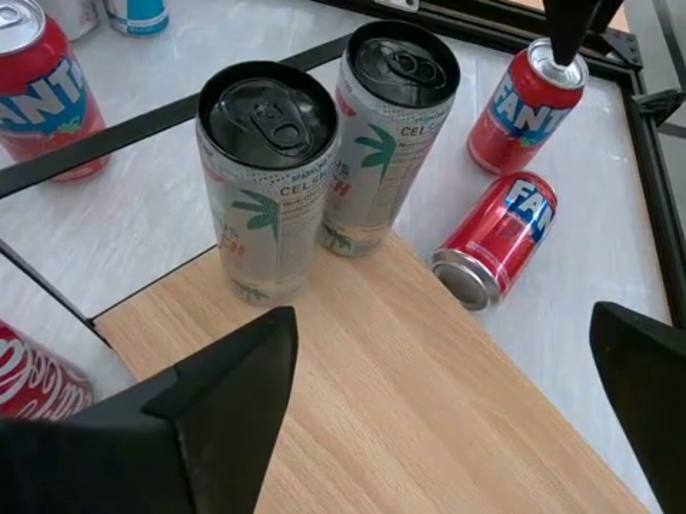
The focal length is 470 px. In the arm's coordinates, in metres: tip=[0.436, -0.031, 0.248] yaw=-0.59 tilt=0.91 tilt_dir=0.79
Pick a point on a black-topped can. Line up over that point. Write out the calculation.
Black-topped can: at (267, 120)
Going straight down, the gripper lands at: (336, 450)
Error right in the image ≈ -0.055 m
Error up in the image ≈ 0.099 m
Image right, in the arm's axes = (cos(yaw), sin(yaw)) = (cos(-0.59), sin(-0.59)) = (0.831, -0.556)
Image up, in the arm's axes = (-sin(yaw), cos(yaw)) = (0.556, 0.831)
Move = error right × image right + error up × image up = -0.055 × (0.831, -0.556) + 0.099 × (0.556, 0.831) = (0.009, 0.113) m
Target = tip + move = (0.436, -0.031) + (0.009, 0.113) = (0.445, 0.082) m
Length of the move = √(0.009² + 0.113²) = 0.113 m
Lined up before moving (within 0.02 m)? 0.113 ≥ 0.02, so no
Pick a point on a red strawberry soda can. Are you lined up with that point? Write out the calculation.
Red strawberry soda can: at (480, 259)
Going straight down, the gripper lands at: (336, 450)
Error right in the image ≈ 0.094 m
Error up in the image ≈ 0.131 m
Image right, in the arm's axes = (cos(yaw), sin(yaw)) = (cos(-0.59), sin(-0.59)) = (0.831, -0.556)
Image up, in the arm's axes = (-sin(yaw), cos(yaw)) = (0.556, 0.831)
Move = error right × image right + error up × image up = 0.094 × (0.831, -0.556) + 0.131 × (0.556, 0.831) = (0.151, 0.057) m
Target = tip + move = (0.436, -0.031) + (0.151, 0.057) = (0.587, 0.026) m
Length of the move = √(0.151² + 0.057²) = 0.161 m
Lined up (within 0.02 m)? 0.161 ≥ 0.02, so no
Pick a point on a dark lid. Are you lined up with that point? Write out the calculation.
Dark lid: at (405, 66)
Going straight down, the gripper lands at: (336, 450)
Error right in the image ≈ 0.002 m
Error up in the image ≈ 0.147 m
Image right, in the arm's axes = (cos(yaw), sin(yaw)) = (cos(-0.59), sin(-0.59)) = (0.831, -0.556)
Image up, in the arm's axes = (-sin(yaw), cos(yaw)) = (0.556, 0.831)
Move = error right × image right + error up × image up = 0.002 × (0.831, -0.556) + 0.147 × (0.556, 0.831) = (0.083, 0.121) m
Target = tip + move = (0.436, -0.031) + (0.083, 0.121) = (0.519, 0.090) m
Length of the move = √(0.083² + 0.121²) = 0.147 m
Lined up (within 0.02 m)? 0.147 ≥ 0.02, so no
